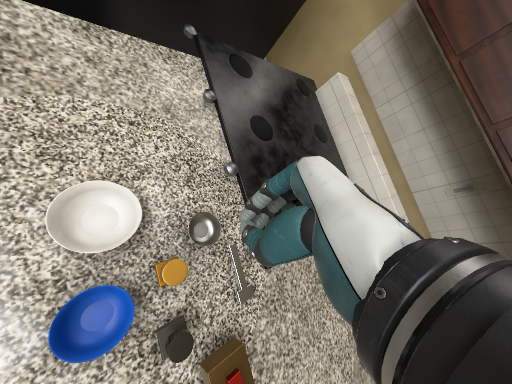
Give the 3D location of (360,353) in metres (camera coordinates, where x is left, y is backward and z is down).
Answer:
(-0.034, -0.061, 0.053)

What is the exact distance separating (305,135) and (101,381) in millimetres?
1023

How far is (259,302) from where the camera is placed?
0.551 m

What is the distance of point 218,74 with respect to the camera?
0.706 metres

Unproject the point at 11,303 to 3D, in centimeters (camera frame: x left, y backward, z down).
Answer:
(39.7, -30.1, 18.1)

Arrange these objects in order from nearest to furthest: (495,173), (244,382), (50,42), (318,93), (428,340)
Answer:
(428,340) < (244,382) < (50,42) < (318,93) < (495,173)

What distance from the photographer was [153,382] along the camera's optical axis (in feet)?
1.212

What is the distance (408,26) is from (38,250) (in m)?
2.472

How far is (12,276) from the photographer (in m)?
0.309

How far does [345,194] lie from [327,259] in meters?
0.034

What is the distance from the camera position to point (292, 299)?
623 millimetres

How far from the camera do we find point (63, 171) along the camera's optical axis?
384 millimetres

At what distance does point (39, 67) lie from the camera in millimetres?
412

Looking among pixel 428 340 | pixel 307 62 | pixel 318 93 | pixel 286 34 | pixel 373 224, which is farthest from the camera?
pixel 286 34

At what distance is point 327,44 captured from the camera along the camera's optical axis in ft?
6.634

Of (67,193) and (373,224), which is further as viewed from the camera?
(67,193)

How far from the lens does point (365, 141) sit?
0.988 m

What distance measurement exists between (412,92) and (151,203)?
2084mm

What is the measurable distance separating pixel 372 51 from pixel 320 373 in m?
2.351

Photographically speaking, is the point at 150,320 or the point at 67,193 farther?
the point at 150,320

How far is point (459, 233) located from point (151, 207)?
2.127 m

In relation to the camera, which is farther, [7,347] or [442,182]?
[442,182]

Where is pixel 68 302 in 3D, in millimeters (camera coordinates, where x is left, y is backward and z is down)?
(307, -303, 181)
